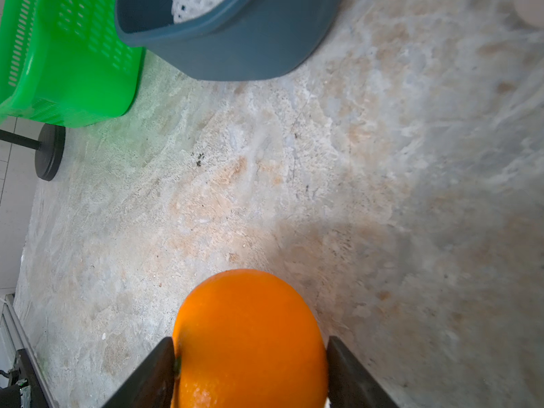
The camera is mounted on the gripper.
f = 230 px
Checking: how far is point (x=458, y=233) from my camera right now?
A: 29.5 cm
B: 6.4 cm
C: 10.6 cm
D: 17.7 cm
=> C
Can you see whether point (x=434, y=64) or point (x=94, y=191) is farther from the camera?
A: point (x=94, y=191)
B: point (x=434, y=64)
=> A
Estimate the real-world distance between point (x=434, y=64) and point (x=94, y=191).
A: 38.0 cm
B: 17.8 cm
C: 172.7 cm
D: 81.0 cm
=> A
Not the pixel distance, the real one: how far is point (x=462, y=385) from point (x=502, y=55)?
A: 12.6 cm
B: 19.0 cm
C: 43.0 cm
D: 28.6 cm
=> A
